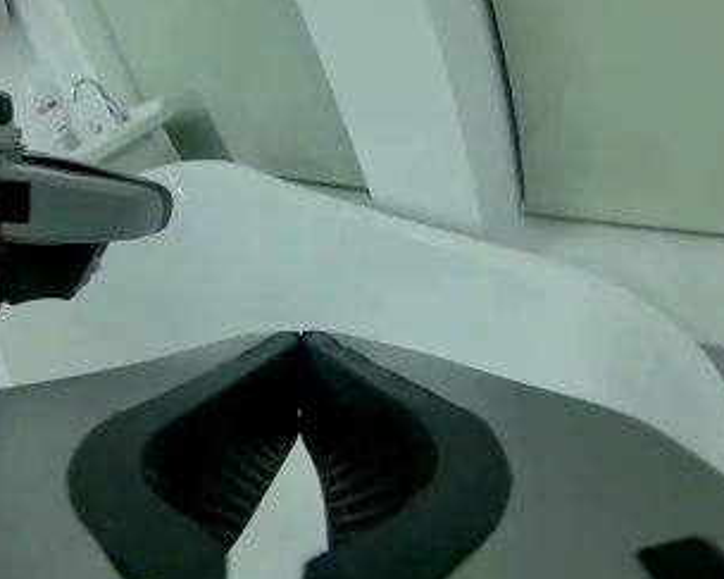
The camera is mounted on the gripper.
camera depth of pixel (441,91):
415 mm
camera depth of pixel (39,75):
1843 mm
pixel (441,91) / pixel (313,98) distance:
485 mm
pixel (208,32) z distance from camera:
814 mm
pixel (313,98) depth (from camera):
787 mm
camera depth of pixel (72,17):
1081 mm
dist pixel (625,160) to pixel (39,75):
3640 mm
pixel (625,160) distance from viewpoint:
478 mm
